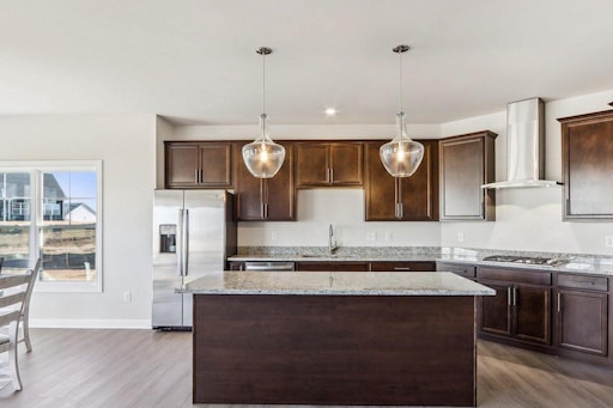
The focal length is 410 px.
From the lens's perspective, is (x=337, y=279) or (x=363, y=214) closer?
(x=337, y=279)

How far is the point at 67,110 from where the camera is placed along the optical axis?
193 inches

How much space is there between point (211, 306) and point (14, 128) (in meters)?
3.96

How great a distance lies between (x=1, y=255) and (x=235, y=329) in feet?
12.9

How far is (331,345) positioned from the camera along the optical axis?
2.80m

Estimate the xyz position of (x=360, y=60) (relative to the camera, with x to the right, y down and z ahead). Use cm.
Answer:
(44, -114, 330)

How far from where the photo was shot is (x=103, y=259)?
16.5 feet

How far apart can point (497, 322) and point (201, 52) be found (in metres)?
3.70

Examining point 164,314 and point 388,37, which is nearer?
point 388,37

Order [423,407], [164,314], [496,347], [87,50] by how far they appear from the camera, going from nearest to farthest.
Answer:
[423,407]
[87,50]
[496,347]
[164,314]

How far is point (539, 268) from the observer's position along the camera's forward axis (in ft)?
12.3

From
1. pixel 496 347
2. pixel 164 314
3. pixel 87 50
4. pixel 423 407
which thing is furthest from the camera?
pixel 164 314

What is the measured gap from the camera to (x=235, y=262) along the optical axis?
487cm

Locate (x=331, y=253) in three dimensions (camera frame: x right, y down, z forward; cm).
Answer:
(32, 63, 526)

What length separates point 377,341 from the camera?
2772mm

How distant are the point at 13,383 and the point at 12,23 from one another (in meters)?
2.55

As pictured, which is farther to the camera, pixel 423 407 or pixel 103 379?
pixel 103 379

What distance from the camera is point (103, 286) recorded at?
504 cm

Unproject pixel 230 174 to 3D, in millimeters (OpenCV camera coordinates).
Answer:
(-935, -367, 5207)

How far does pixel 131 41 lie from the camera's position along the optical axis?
3054 mm

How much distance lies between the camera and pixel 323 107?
462 centimetres

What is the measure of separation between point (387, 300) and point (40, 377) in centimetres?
290

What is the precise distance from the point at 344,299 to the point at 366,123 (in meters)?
3.06
